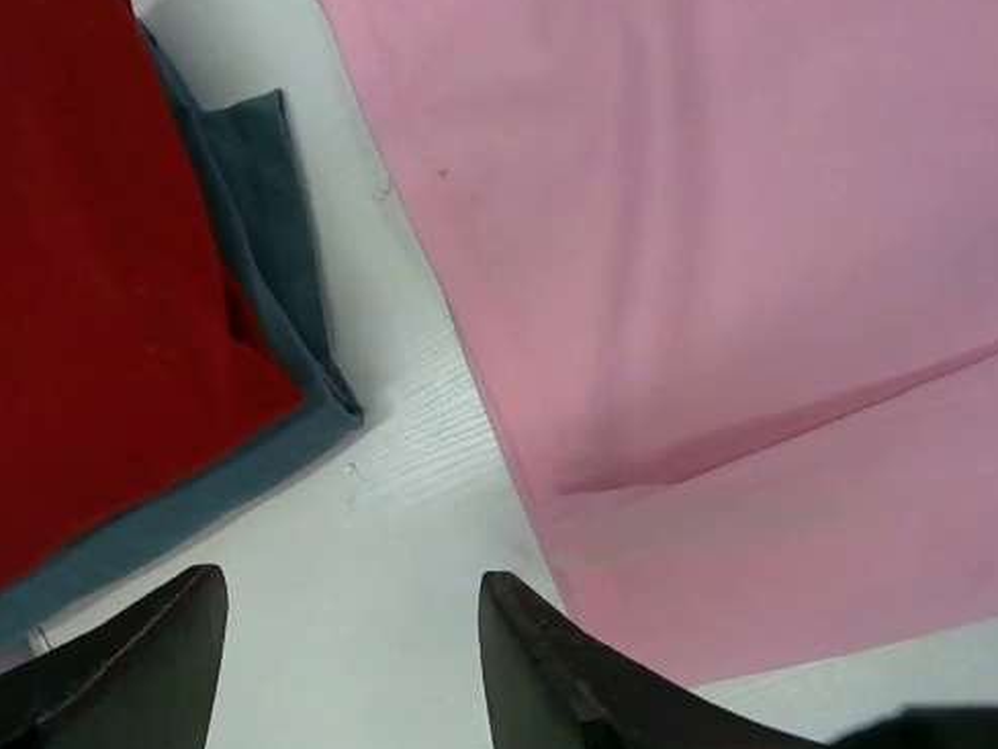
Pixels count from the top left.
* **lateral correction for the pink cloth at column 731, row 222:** right
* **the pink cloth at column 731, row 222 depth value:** 29 centimetres
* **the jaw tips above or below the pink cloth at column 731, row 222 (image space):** below
